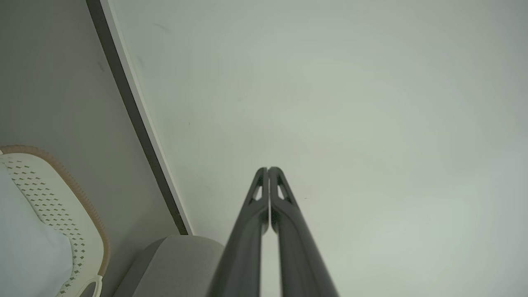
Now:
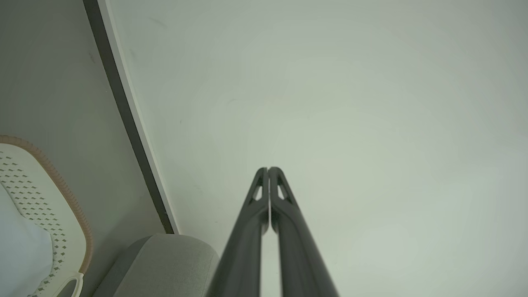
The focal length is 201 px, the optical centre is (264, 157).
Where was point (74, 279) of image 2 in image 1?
[93, 281]
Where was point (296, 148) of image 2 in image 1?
[305, 144]
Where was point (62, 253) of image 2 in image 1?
[82, 257]
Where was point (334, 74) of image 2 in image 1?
[341, 66]
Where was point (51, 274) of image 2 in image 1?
[71, 278]
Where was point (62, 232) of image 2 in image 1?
[81, 237]
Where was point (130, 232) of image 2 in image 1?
[145, 234]
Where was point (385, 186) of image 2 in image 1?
[399, 179]
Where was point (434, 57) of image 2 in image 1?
[446, 43]
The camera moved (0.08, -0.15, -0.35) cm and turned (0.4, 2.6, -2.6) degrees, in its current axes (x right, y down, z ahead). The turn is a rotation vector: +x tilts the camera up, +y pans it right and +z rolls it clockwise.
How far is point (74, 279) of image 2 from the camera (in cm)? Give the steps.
In image 1: (93, 281)
Lens distortion: too large to triangulate
Depth by eye ≈ 35.4 cm
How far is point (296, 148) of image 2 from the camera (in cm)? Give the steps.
In image 1: (305, 144)
Lens distortion: small
With the camera's turn undone = (305, 144) rotated by (-0.4, -2.6, 2.6) degrees = (296, 147)
Disparity in y = 147 − 148 = -1 px, too small to triangulate
Depth by eye ≈ 68.5 cm
